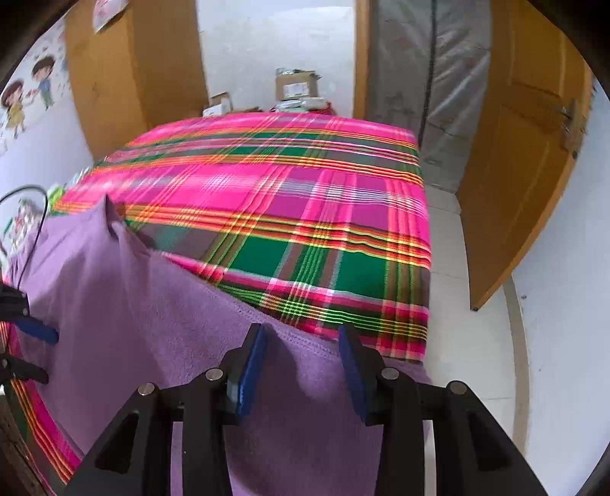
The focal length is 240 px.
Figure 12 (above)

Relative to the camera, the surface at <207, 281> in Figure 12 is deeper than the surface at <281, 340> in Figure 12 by 1.8 inches.
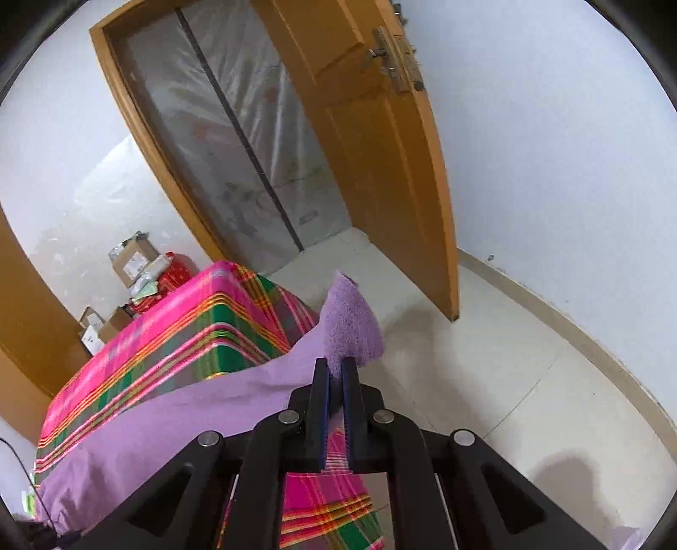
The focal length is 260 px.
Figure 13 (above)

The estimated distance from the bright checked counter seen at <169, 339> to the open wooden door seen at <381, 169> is 33.7 inches.
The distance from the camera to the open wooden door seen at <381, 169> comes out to 33.6 inches.
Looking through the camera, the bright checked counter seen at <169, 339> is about 11.4 inches away.
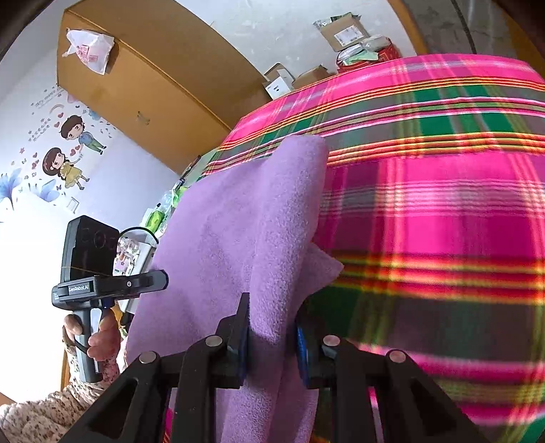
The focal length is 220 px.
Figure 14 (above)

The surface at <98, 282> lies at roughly 5.2 inches from the camera.
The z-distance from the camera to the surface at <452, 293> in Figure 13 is 34.0 inches.
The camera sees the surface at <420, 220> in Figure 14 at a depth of 5.5 inches.
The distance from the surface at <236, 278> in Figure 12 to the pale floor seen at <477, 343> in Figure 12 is 41.6 inches.
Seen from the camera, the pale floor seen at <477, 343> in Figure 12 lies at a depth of 30.2 inches.
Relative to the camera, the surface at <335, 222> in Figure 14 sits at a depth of 7.6 inches.
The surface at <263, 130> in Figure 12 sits 15.2 inches from the camera.
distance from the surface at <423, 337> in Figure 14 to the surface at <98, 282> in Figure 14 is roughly 9.5 inches
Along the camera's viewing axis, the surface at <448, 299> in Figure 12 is 36.4 inches out.
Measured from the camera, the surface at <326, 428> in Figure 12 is 3.8 inches away.
